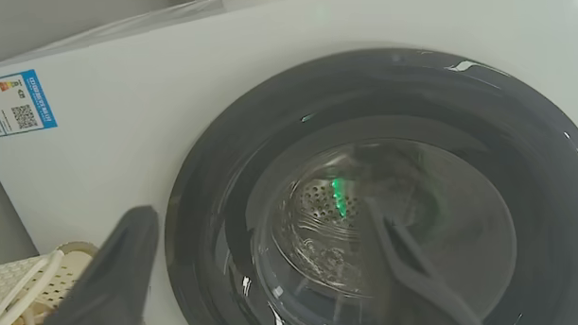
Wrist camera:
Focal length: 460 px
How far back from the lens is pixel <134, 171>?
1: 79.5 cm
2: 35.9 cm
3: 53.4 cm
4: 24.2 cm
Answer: 3: 53.4 cm
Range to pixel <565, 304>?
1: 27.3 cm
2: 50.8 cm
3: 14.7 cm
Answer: 2: 50.8 cm
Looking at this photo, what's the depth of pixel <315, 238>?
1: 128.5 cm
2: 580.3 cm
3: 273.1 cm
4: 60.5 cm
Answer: 4: 60.5 cm
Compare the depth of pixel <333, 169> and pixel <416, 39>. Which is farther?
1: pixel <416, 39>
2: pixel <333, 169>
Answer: 2: pixel <333, 169>
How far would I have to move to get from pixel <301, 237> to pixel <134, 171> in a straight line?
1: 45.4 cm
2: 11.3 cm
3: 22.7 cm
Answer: 3: 22.7 cm
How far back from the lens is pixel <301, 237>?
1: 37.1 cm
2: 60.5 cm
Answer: 2: 60.5 cm
